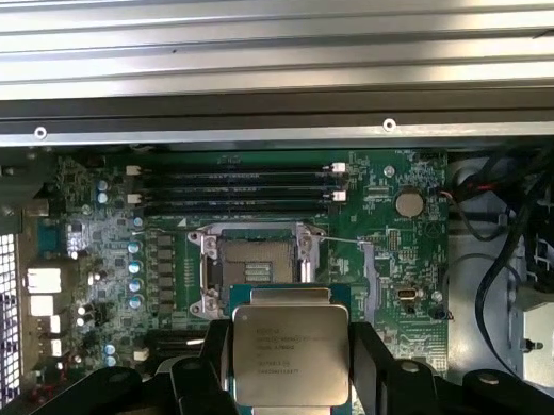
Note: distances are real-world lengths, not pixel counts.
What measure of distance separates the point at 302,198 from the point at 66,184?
18.1 cm

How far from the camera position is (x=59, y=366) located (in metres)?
0.309

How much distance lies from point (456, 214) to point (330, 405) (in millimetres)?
238

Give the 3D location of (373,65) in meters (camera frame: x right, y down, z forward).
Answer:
(0.078, -0.115, 0.340)

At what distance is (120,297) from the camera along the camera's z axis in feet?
1.048

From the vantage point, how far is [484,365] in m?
0.338

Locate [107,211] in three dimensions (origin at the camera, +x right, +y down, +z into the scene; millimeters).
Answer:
(-131, 3, 317)

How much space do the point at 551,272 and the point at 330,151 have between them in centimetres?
16.5

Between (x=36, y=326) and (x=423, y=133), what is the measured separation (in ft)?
0.962

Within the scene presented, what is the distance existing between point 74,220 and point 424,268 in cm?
27.1

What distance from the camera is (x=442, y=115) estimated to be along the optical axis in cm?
16.4

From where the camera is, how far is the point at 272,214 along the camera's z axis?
1.036 ft

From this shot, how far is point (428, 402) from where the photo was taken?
90 millimetres

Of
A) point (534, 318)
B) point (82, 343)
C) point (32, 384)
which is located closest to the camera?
point (534, 318)

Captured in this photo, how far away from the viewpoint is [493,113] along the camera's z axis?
16.4cm

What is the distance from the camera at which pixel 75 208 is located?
316mm

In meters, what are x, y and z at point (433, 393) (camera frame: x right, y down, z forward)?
(0.034, 0.041, 0.094)

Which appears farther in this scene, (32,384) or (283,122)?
(32,384)

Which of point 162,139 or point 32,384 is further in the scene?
point 32,384

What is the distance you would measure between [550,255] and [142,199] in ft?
0.966

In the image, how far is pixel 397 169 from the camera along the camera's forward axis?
31.8 cm

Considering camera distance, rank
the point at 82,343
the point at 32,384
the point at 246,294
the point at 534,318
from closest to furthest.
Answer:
the point at 246,294
the point at 534,318
the point at 32,384
the point at 82,343
